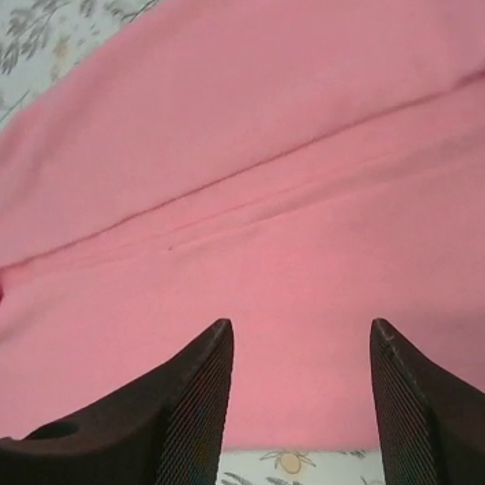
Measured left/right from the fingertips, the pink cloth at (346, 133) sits 2 centimeters right.
